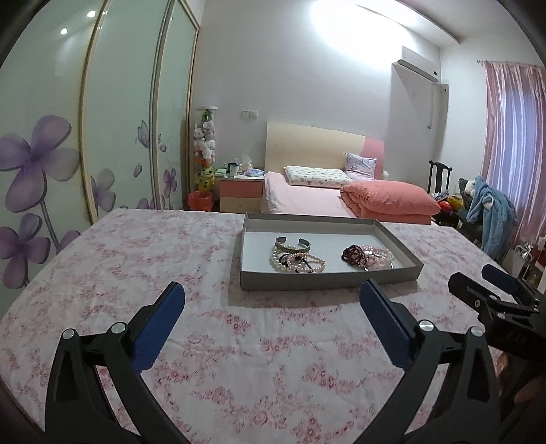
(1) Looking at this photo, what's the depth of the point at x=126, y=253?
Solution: 0.32 metres
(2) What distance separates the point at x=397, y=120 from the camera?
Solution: 2.20 metres
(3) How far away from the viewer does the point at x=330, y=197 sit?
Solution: 1.73 metres
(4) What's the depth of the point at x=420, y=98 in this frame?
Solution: 2.07 metres
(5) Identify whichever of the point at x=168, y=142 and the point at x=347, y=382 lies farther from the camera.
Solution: the point at x=168, y=142
